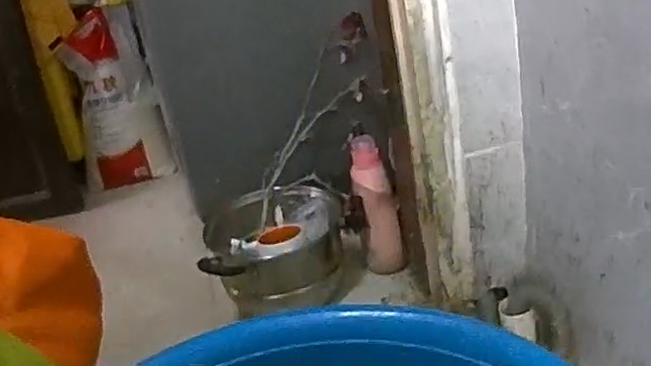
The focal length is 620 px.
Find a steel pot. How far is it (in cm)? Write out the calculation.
Position in the image: (284, 264)
Edges: (200, 261), (341, 240)
Apparent size = √((341 - 200)² + (261 - 240)²) = 143 px
Actual size ≈ 22.8 cm
Depth = focal length · actual size / apparent size = 620 · 22.8 / 143 = 98.9 cm
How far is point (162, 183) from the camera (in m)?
1.582
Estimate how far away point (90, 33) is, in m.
1.455
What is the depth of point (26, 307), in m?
0.300
